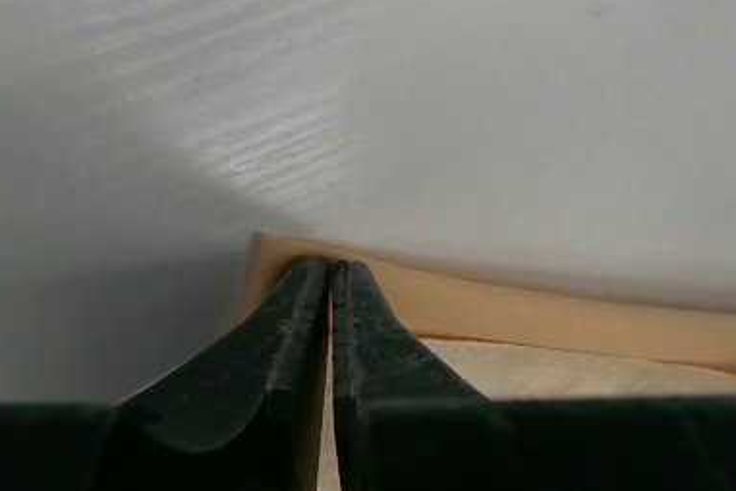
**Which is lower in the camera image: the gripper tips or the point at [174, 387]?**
In the camera image, the point at [174, 387] appears lower than the gripper tips.

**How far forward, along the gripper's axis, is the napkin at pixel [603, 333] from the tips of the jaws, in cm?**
The napkin at pixel [603, 333] is 2.0 centimeters ahead.

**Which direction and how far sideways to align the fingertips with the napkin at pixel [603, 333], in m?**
Something like 0.075 meters right.

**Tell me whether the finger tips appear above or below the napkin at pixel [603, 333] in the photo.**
The finger tips appear above the napkin at pixel [603, 333] in the photo.

